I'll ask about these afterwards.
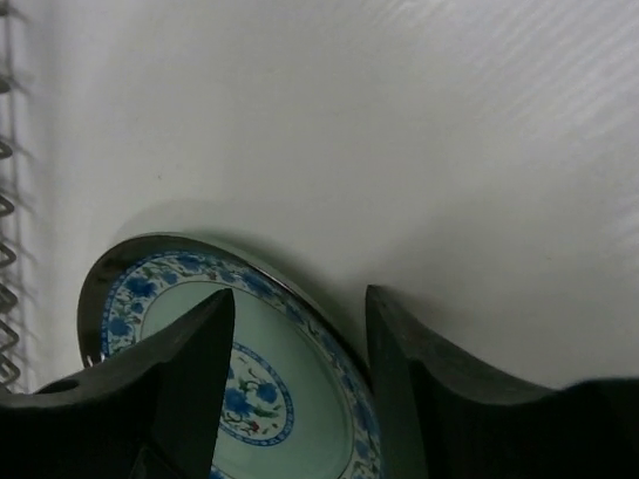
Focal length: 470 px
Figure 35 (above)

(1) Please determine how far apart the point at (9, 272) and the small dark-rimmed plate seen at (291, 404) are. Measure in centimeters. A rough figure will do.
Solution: About 18 cm apart.
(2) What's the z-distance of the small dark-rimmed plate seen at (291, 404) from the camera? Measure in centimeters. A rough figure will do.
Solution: It's about 17 cm away.
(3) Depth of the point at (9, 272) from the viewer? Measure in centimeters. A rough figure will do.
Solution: I'd say 24 cm.
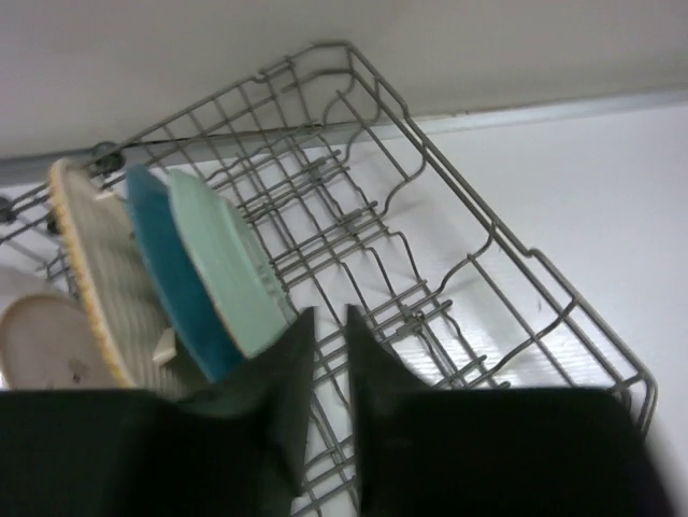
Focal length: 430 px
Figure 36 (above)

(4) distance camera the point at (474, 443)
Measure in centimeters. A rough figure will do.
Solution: The depth is 3 cm.
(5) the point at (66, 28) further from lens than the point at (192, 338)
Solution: yep
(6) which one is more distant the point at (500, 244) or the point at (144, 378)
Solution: The point at (500, 244), I'd say.
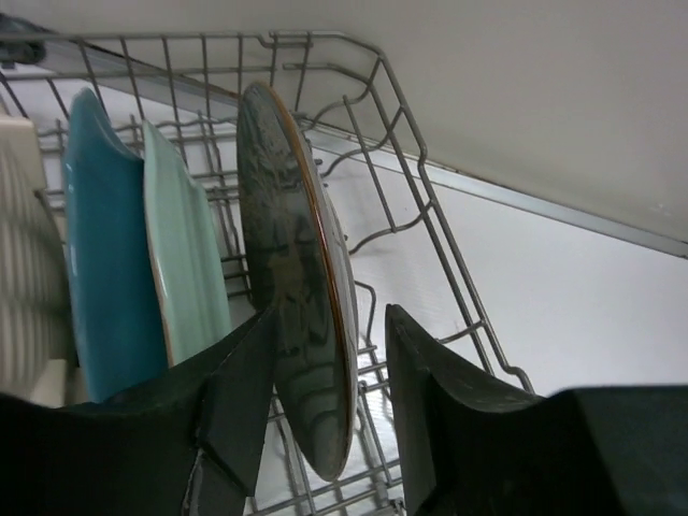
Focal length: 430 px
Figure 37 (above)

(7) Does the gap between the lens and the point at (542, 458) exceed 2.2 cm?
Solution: yep
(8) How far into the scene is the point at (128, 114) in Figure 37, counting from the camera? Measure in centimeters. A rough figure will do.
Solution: About 38 cm.
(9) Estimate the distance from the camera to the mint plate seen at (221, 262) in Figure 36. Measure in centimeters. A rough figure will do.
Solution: It's 22 cm away.
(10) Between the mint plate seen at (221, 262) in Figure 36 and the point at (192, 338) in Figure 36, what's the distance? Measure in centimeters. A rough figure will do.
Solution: Approximately 4 cm.
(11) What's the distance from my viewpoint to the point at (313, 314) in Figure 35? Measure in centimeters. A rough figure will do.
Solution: Looks like 14 cm.
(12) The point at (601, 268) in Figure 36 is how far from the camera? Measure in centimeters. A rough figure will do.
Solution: 38 cm.
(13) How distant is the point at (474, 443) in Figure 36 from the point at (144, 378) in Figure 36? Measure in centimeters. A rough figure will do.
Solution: It comes to 23 cm.
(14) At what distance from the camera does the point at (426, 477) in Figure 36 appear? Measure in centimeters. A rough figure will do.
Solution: Depth: 3 cm.
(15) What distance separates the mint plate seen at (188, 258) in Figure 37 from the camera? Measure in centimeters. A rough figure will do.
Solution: The camera is 15 cm from the mint plate seen at (188, 258) in Figure 37.
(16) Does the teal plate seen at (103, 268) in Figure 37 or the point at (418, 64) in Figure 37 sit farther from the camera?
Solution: The point at (418, 64) in Figure 37, it's more distant.
